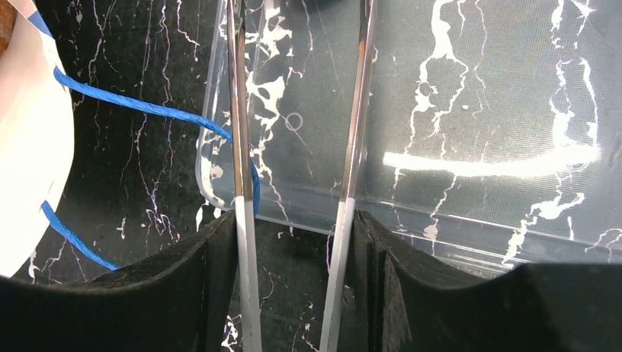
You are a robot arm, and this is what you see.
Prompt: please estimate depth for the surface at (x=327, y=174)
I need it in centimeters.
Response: Close to 19.3 centimeters.

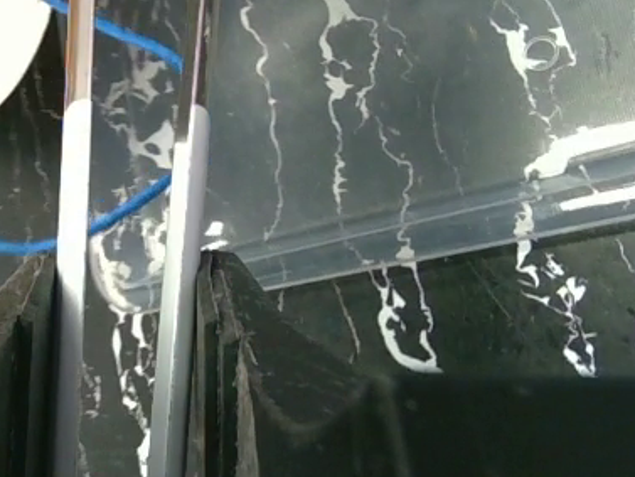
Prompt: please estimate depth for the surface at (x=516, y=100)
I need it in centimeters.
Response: Close to 25.3 centimeters.

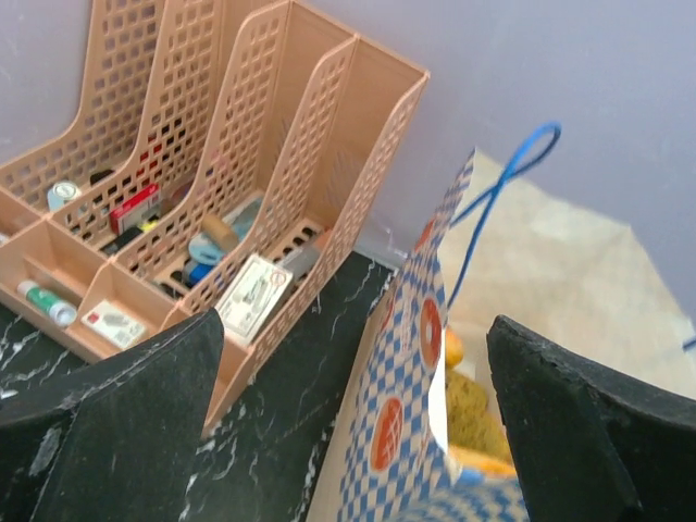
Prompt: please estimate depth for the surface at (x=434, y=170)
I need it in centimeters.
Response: Close to 57.1 centimeters.

